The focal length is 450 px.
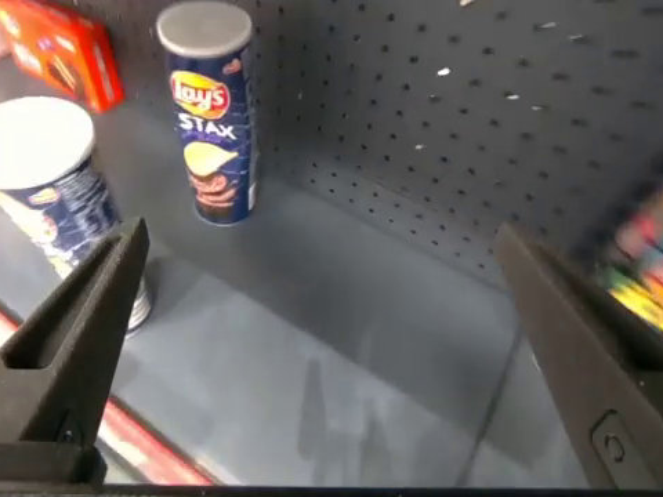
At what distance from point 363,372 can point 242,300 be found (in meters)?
0.14

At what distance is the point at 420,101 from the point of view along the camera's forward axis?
39.6 centimetres

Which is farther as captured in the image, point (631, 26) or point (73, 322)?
point (631, 26)

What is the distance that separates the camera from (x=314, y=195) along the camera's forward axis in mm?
533

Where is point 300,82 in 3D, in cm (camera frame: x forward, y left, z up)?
(44.0, 3.1, 16.3)

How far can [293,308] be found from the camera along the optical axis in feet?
1.45

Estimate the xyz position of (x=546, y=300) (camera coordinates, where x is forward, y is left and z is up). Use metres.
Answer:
(0.102, -0.047, -0.011)

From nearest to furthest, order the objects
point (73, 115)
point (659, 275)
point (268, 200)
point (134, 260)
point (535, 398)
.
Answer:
point (134, 260) < point (73, 115) < point (659, 275) < point (535, 398) < point (268, 200)

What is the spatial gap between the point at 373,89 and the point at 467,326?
9.50 inches

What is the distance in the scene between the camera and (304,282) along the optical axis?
18.13 inches

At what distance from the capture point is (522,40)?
33.0cm

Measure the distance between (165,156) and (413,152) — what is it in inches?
12.38

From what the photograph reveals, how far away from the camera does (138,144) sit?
1.860 ft

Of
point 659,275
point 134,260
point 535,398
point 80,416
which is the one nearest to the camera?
point 80,416

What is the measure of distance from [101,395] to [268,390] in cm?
31.3

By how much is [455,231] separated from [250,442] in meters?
0.28

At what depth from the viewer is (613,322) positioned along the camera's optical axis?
91mm

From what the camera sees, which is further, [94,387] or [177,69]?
[177,69]

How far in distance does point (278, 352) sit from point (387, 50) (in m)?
0.28

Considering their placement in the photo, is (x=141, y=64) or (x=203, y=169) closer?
(x=203, y=169)

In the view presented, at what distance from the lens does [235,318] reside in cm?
42.7

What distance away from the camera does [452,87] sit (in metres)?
0.38

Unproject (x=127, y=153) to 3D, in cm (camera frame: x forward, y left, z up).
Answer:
(55.4, 26.0, 12.1)
